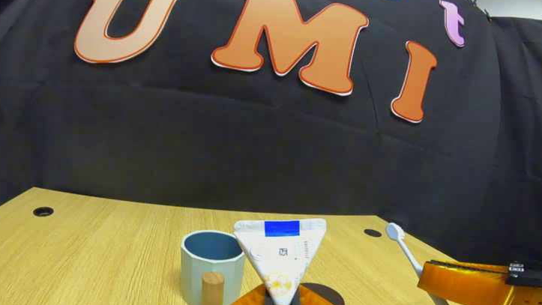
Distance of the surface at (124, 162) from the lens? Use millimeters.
538 mm
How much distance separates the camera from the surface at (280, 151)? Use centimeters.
63.2 cm
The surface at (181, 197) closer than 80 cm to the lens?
yes
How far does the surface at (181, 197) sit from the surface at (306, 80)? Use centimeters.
47.7 cm
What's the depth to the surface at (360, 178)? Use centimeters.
71.4 cm
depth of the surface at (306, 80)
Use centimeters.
59.7 cm
